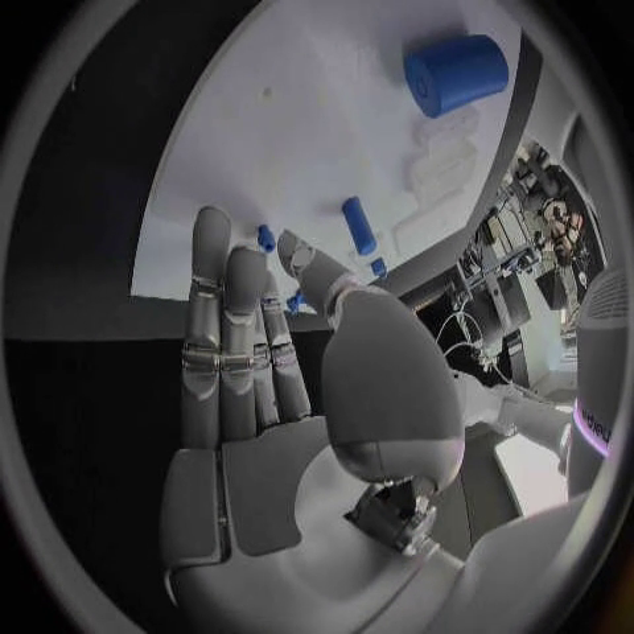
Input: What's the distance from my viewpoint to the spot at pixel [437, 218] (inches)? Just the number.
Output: 8.6
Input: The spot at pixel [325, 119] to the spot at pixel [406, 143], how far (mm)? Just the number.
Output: 75
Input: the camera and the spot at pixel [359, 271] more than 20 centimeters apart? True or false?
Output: True.
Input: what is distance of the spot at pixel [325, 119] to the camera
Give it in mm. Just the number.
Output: 79
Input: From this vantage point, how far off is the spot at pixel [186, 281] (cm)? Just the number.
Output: 15.8
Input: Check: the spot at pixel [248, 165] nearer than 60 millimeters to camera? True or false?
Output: False.
